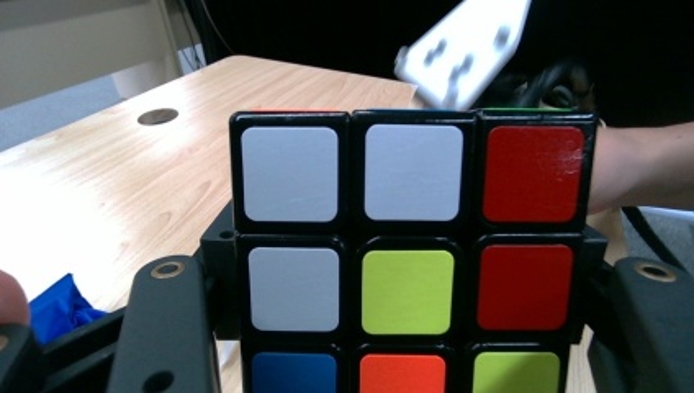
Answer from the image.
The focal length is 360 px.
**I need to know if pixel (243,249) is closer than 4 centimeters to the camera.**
no

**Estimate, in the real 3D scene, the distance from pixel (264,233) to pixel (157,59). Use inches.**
73.7 inches

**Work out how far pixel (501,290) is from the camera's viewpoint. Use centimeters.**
6.9 centimeters

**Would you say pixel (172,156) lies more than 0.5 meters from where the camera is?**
no

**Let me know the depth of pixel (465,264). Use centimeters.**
6.8 centimeters

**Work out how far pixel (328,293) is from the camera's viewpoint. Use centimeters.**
7.0 centimeters

